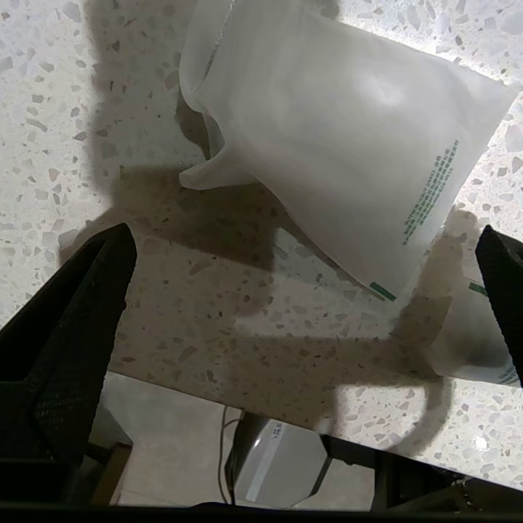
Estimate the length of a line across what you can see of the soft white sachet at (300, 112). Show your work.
Physical span: about 8.2 cm
Opposite edges: (183, 50), (456, 195)
Span in the image = sqrt((456 - 183)^2 + (195 - 50)^2) = 309 px
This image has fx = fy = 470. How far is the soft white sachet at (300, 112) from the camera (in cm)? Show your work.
Depth = focal length * physical span / span in the image = 470 * 8.2 / 309 = 12.5 cm
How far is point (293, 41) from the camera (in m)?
0.111
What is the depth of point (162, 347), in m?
0.160
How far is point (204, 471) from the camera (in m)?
1.381
